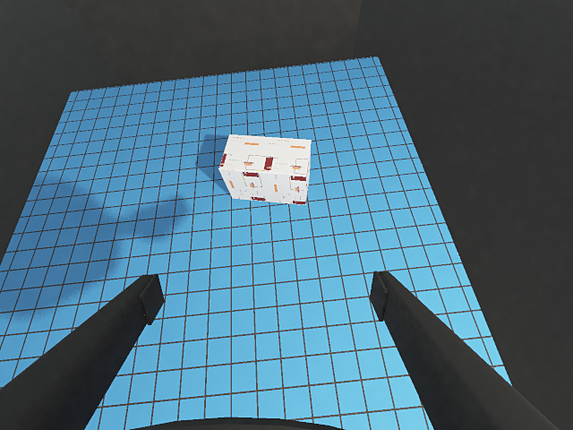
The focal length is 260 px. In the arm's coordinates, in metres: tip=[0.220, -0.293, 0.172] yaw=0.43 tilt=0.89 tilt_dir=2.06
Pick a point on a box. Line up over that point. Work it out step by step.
Box: at (267, 168)
Going straight down, the gripper lands at: (290, 325)
Gap right in the picture ≈ -0.024 m
Gap up in the picture ≈ 0.188 m
Picture right, in the arm's axes = (cos(yaw), sin(yaw)) = (cos(0.43), sin(0.43)) = (0.909, 0.417)
Picture up, in the arm's axes = (-sin(yaw), cos(yaw)) = (-0.417, 0.909)
Move = gap right × picture right + gap up × picture up = -0.024 × (0.909, 0.417) + 0.188 × (-0.417, 0.909) = (-0.100, 0.161) m
Target = tip + move = (0.220, -0.293) + (-0.100, 0.161) = (0.120, -0.132) m
Distance to move = √((-0.100)² + 0.161²) = 0.190 m
Lined up already (within 0.02 m)? 0.190 ≥ 0.02, so no
